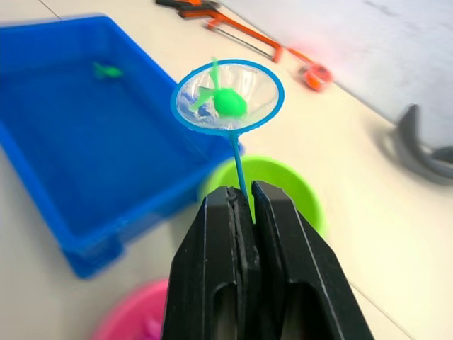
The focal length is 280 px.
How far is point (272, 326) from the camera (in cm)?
6.3
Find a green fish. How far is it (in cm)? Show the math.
Location: (102, 71)
Edge pixels: (95, 69), (121, 75)
Apparent size = sqrt((121 - 95)**2 + (75 - 69)**2) = 27 px
Physical size ~ 3.7 cm
Distance from the camera = focal length * physical size / apparent size = 280 * 3.7 / 27 = 38.4 cm
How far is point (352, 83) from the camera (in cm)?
59.9
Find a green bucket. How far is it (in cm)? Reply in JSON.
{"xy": [306, 202], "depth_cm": 29.3}
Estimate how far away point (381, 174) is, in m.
0.47
